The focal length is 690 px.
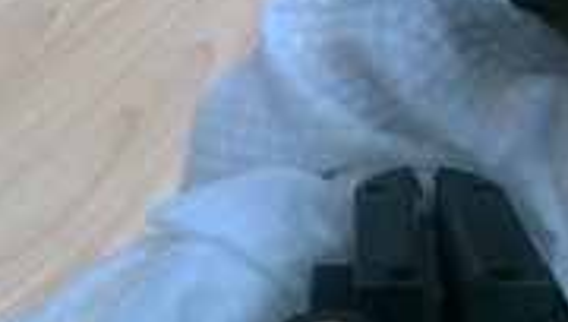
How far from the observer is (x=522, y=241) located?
8.0 cm

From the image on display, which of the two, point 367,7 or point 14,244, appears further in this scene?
point 14,244

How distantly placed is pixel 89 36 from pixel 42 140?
0.053 m

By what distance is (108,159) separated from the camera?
246 millimetres

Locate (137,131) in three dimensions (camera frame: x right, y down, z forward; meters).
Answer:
(-0.051, -0.010, 0.253)

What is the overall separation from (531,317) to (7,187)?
206 millimetres

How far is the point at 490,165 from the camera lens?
3.94 inches

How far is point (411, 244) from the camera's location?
0.083 metres

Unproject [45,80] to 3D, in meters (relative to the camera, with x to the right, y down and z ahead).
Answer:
(-0.088, -0.030, 0.270)

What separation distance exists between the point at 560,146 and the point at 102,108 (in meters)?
0.193

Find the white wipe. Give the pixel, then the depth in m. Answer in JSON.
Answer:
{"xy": [402, 112], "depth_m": 0.103}

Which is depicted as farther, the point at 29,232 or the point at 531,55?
the point at 29,232

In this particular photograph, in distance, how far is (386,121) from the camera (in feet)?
0.350

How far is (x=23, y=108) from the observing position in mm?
262

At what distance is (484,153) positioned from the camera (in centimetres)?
10.0

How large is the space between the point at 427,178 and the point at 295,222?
22mm

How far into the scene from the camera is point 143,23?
0.945 ft

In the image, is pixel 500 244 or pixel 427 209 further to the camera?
pixel 427 209
